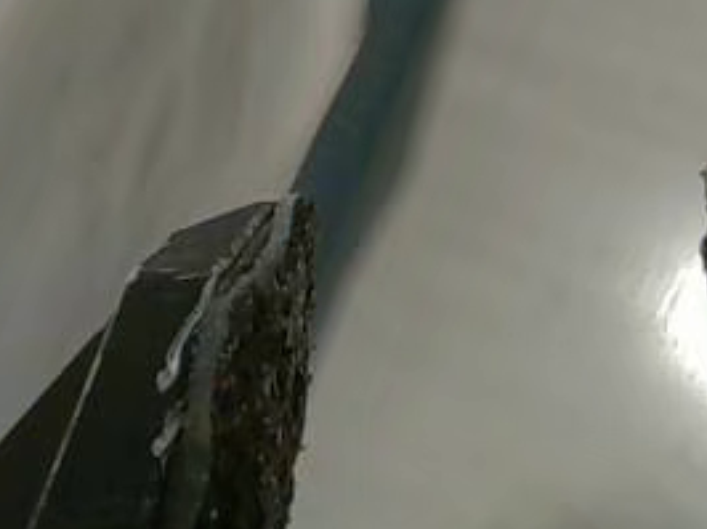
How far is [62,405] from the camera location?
0.08m

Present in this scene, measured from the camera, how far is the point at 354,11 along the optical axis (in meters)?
0.53

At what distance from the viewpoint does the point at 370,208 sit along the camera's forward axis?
809 mm

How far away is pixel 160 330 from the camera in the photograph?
0.258 ft

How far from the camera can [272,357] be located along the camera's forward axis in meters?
0.09

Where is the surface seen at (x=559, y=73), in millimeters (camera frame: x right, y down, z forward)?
(152, -141, 786)

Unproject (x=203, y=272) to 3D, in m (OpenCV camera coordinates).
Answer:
(-0.011, 0.000, 0.084)

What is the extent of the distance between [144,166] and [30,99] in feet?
0.25

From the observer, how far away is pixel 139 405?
2.88 inches

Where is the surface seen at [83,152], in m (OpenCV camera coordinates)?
(-0.100, -0.042, 0.407)

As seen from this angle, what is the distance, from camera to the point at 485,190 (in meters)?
0.78

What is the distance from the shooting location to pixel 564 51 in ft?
2.58

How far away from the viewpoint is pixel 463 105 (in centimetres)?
80.0
